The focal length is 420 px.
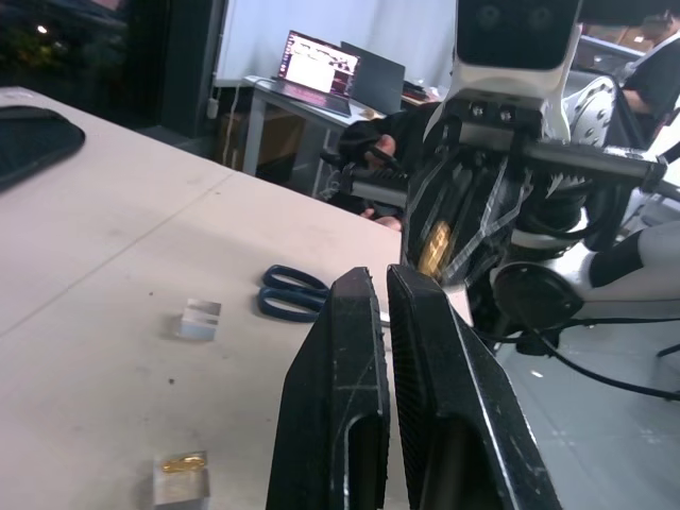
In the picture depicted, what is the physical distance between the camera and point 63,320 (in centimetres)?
31.7

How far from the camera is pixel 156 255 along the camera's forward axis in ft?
1.38

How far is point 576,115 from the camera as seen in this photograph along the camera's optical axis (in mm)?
216

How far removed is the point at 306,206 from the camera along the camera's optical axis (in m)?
0.64

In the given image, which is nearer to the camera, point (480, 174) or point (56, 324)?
point (480, 174)

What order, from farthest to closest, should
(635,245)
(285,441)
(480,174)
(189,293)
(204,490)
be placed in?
(189,293), (635,245), (204,490), (480,174), (285,441)

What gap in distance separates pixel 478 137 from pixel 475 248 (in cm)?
4.8

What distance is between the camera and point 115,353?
1.009ft

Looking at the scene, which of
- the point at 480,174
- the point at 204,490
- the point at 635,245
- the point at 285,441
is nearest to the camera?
the point at 285,441

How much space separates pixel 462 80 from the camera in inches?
6.51

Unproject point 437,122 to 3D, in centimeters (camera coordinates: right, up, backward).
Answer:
(3.8, 5.4, -16.8)

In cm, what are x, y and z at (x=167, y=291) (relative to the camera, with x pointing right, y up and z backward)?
(-15.8, -3.2, -38.1)

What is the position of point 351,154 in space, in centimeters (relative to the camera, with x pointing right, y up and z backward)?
(2.6, 26.6, -109.5)

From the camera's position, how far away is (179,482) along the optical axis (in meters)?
0.23

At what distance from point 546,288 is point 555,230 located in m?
0.06

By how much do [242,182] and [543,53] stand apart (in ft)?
1.77

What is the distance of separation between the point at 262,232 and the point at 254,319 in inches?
6.56

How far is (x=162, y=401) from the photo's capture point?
0.29m

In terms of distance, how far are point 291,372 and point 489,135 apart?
12.0 centimetres

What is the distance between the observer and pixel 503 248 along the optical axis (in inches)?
6.07

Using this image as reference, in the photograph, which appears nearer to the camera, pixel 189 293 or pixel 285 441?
pixel 285 441

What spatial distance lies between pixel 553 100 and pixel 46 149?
20.84 inches

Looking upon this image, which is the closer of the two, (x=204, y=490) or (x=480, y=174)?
(x=480, y=174)
